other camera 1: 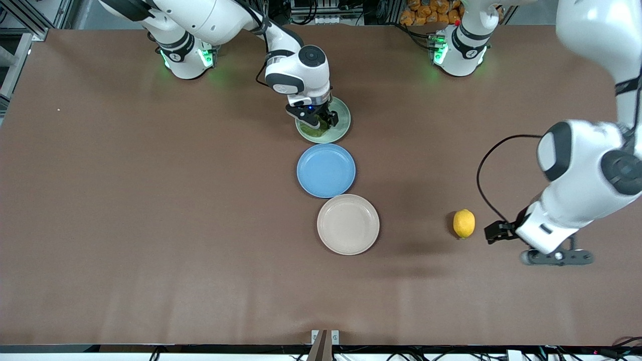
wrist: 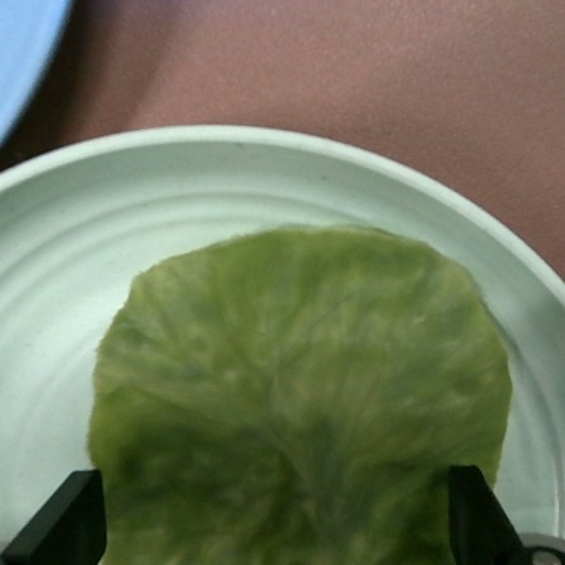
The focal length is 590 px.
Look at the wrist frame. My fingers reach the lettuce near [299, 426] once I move 0.006 metres to the right, 0.025 metres up and 0.027 metres back.
